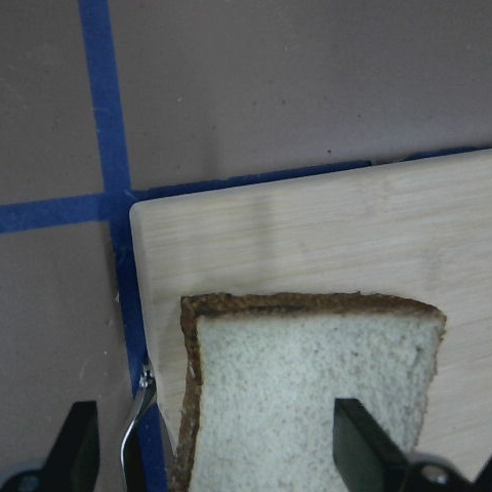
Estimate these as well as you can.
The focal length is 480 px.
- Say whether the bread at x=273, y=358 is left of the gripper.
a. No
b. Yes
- a.
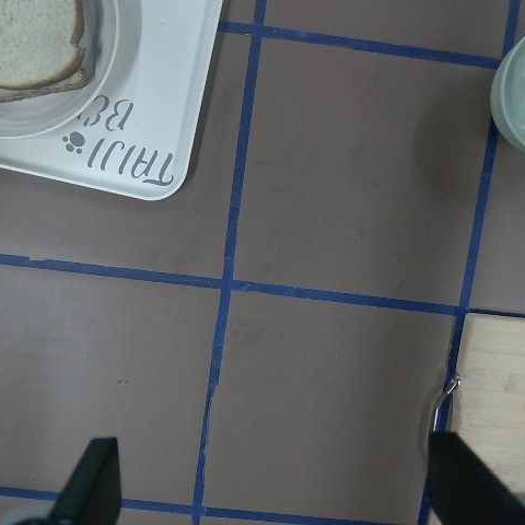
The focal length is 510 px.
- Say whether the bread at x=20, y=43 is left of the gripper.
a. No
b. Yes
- b.
